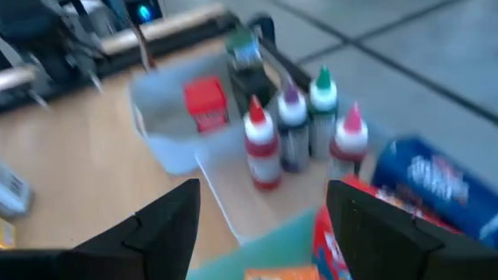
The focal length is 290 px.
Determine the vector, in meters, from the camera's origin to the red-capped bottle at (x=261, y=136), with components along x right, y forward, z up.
0.021, 0.274, 0.007
